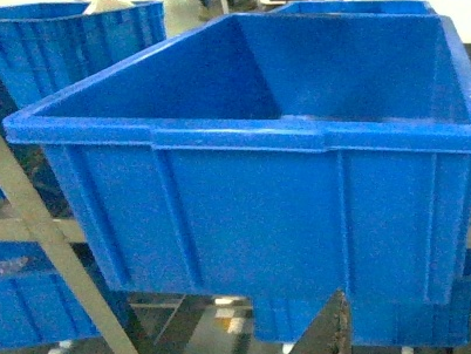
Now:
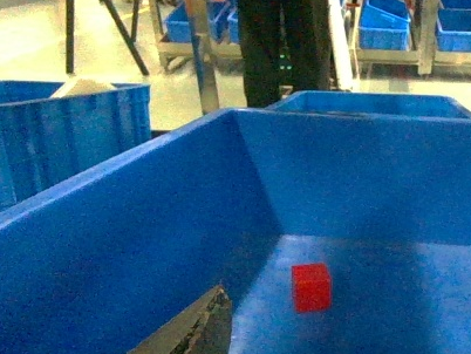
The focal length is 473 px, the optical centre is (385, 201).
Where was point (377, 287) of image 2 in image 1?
hidden
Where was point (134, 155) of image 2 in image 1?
[168, 42]
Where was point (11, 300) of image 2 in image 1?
hidden
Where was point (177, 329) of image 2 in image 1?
on the gripper
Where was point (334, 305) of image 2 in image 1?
hidden
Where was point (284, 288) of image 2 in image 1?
hidden
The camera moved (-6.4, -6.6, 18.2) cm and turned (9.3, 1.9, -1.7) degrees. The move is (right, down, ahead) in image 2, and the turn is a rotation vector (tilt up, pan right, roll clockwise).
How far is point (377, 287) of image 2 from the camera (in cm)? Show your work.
Match in image 1: hidden, so can't triangulate
Depth by eye ≈ 53.2 cm
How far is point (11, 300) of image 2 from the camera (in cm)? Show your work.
Match in image 1: hidden, so can't triangulate
Depth by eye ≈ 25.1 cm
